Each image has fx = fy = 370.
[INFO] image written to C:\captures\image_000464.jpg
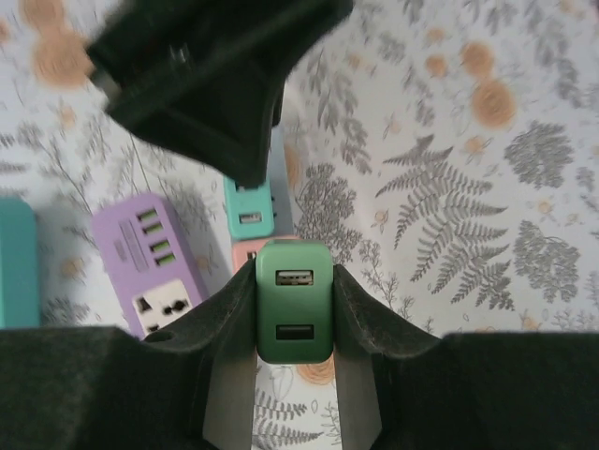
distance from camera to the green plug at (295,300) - 12.0 centimeters.
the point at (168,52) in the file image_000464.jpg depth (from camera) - 13.1 centimeters.
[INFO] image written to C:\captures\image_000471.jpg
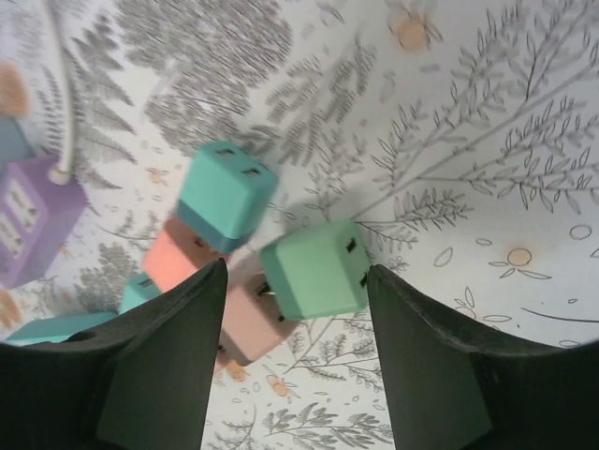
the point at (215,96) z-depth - 19.6 centimeters.
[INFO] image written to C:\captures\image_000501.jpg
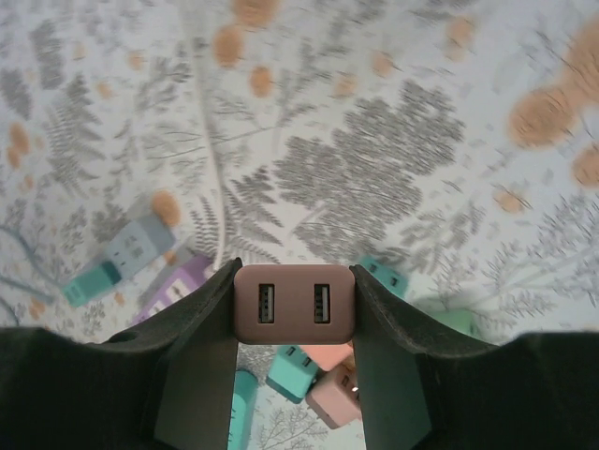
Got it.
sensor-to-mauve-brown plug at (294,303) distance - 11.4 centimeters.
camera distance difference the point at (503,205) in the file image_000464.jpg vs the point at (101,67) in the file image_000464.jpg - 17.6 centimeters.
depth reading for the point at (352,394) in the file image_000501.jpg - 31.6 centimeters.
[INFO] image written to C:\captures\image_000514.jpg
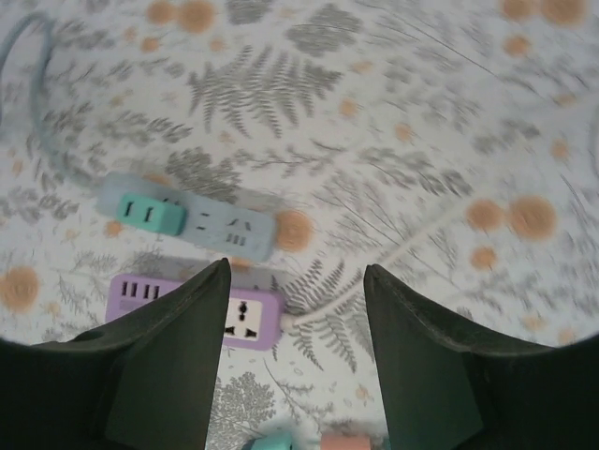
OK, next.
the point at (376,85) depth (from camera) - 35.7 centimeters.
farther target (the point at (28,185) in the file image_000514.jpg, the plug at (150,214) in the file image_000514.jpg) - The point at (28,185) in the file image_000514.jpg.
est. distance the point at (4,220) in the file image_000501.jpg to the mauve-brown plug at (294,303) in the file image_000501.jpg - 64.5 centimeters.
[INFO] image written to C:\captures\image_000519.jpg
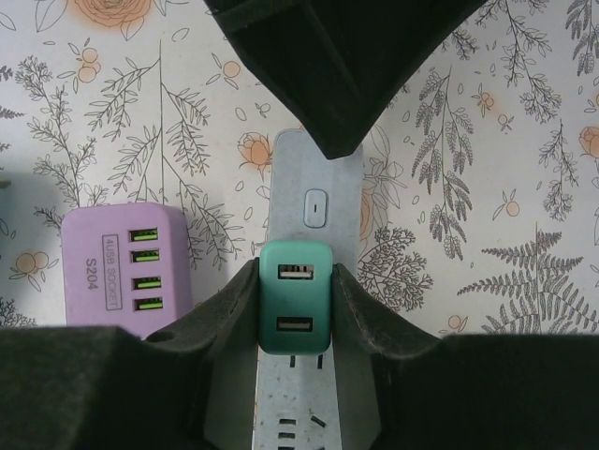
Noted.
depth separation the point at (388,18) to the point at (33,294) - 8.6 centimeters.
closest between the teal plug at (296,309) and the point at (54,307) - The teal plug at (296,309).
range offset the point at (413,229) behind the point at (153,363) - 16.5 centimeters.
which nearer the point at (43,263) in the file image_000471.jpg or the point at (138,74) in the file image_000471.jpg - The point at (138,74) in the file image_000471.jpg.
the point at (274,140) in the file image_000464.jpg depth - 25.9 centimeters.
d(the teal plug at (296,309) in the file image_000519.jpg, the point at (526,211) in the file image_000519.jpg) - 16.3 centimeters.
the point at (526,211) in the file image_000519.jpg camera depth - 21.3 centimeters.
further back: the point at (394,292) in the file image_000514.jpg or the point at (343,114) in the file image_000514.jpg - The point at (343,114) in the file image_000514.jpg.
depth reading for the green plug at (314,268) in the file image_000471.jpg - 16.8 centimeters.
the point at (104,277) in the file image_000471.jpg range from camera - 31.5 centimeters.
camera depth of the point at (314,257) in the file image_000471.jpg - 16.6 centimeters.
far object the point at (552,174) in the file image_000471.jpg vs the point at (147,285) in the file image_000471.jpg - The point at (147,285) in the file image_000471.jpg.
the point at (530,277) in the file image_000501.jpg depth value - 23.6 centimeters.
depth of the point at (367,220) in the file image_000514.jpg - 34.4 centimeters.
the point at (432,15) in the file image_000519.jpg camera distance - 10.2 centimeters.
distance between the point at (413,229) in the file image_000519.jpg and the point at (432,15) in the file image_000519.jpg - 12.5 centimeters.
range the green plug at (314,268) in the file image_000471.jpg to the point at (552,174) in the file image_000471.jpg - 10.1 centimeters.
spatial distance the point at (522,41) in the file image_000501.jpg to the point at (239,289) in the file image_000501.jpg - 20.0 centimeters.
